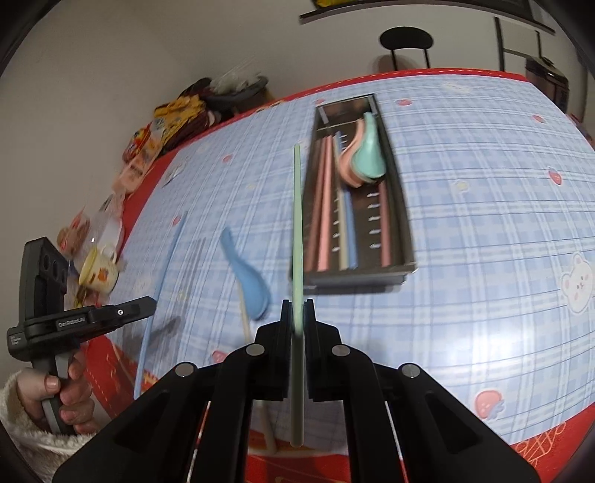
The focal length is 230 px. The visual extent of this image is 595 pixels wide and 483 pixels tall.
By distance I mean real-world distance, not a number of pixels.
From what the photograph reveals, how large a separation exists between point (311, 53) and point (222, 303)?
4.061 feet

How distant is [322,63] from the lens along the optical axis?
2.978 feet

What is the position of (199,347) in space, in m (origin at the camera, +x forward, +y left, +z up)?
(0.231, 0.113, -0.116)

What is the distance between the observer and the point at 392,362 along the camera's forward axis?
0.490 feet

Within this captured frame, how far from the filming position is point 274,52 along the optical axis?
0.87 m

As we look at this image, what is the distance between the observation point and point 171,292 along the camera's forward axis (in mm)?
299

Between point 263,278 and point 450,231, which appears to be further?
point 263,278

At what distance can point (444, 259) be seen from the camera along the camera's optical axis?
0.554 ft

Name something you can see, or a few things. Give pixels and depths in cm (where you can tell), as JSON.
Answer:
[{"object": "small printed cup", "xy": [99, 273]}, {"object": "green spoon", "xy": [368, 156], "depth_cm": 23.9}, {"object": "beige chopstick", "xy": [244, 320], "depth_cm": 22.6}, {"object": "blue spoon", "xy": [247, 275], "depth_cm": 25.2}, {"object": "green chopstick", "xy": [296, 223]}, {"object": "metal utensil tray", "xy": [404, 223], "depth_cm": 16.0}]

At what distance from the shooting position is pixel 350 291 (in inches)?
7.63

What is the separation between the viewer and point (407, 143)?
0.25m

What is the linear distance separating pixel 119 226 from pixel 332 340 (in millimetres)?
651

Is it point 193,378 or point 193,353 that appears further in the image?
point 193,353

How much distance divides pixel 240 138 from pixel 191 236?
0.26 meters

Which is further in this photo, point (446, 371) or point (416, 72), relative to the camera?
point (416, 72)

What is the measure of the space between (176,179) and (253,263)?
1.338 feet

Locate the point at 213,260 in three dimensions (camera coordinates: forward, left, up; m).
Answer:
(0.291, 0.110, -0.017)

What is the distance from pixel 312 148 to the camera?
257 millimetres
